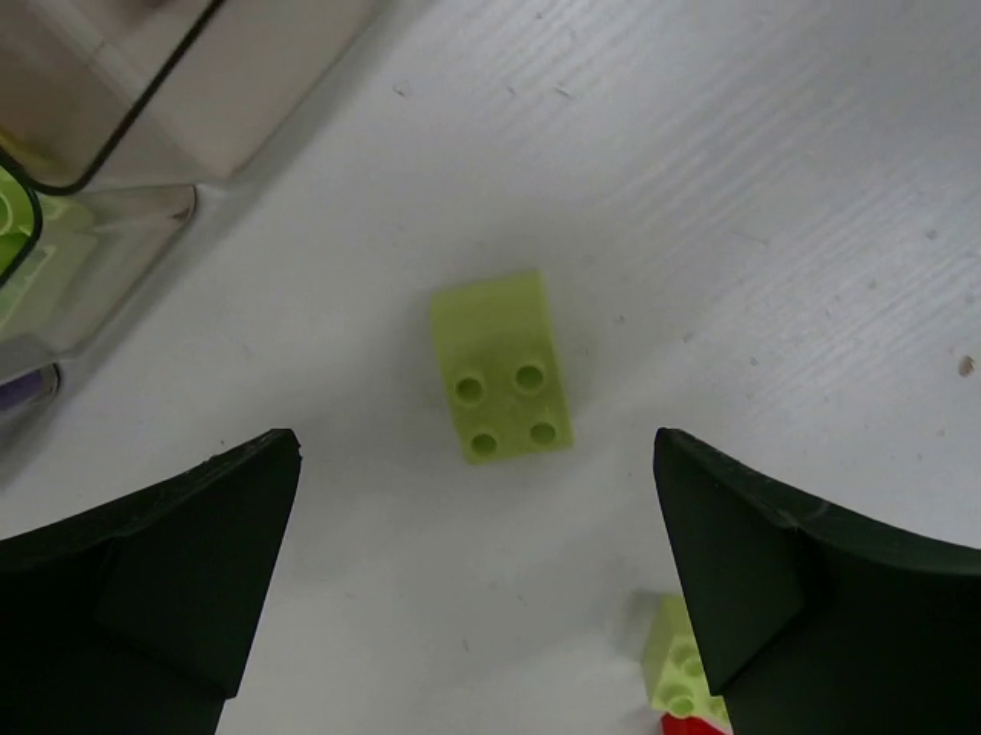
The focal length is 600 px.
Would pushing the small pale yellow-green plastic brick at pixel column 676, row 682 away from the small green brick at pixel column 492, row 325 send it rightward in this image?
yes

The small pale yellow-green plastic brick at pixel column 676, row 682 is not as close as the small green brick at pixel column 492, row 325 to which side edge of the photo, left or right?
left

